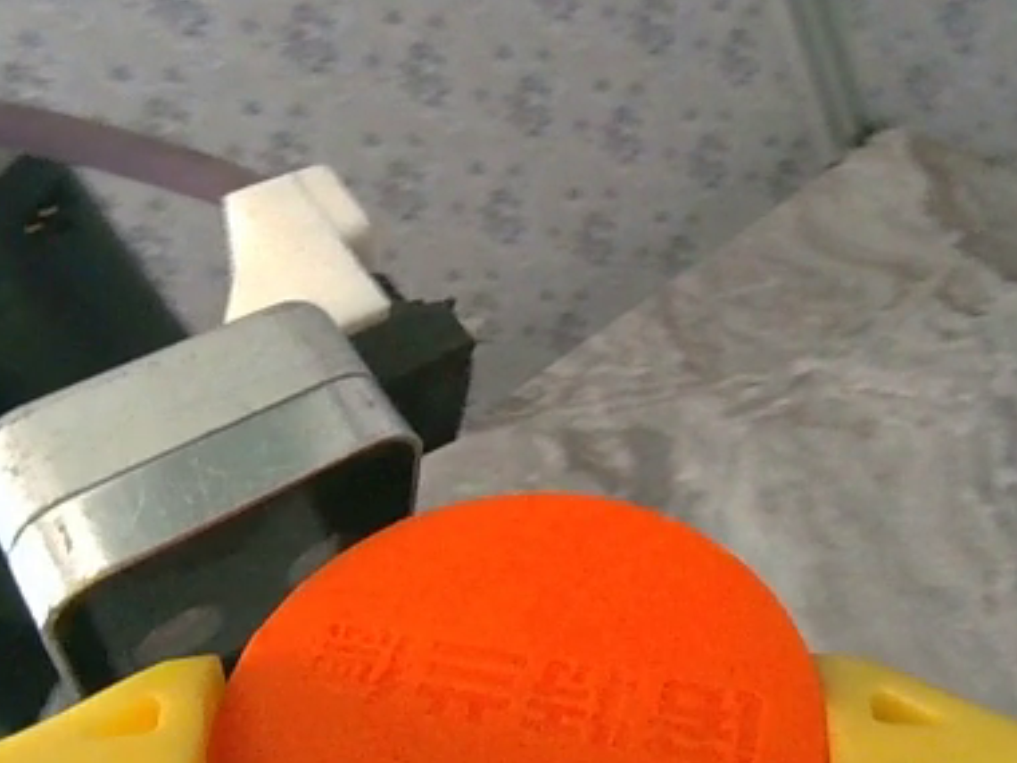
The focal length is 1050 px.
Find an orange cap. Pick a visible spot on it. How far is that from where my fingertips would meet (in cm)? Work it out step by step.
Where the fingertips would meet: pixel (513, 726), depth ~ 9.3 cm
Orange cap: pixel (517, 737), depth ~ 8.0 cm
Ahead = object depth - fingertip depth = 8.0 - 9.3 = -1.3 cm
Right of the fingertips ~ 0.0 cm
Down from the fingertips ~ -0.4 cm
Distance = sqrt(ahead**2 + right**2 + down**2) = sqrt((-1.3)**2 + 0.0**2 + (-0.4)**2) = 1.4 cm
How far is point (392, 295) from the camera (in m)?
0.141
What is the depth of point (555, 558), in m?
0.094
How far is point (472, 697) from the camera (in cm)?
8.3
